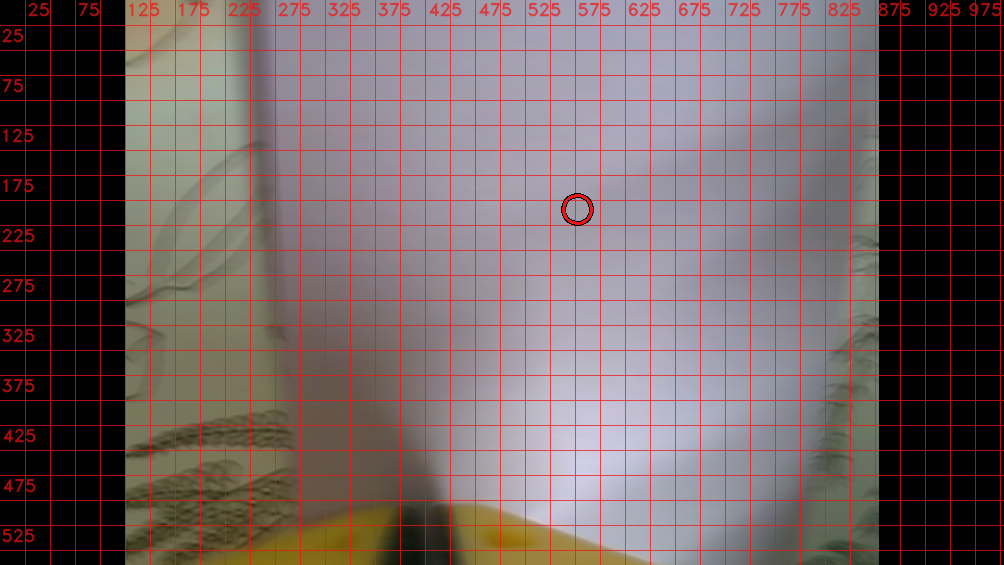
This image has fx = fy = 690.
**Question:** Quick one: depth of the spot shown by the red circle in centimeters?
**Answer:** roughly 9.6 cm

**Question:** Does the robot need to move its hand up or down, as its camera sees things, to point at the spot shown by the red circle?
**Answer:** up

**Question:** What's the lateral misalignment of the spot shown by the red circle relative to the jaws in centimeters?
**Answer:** 2.2 cm to the right

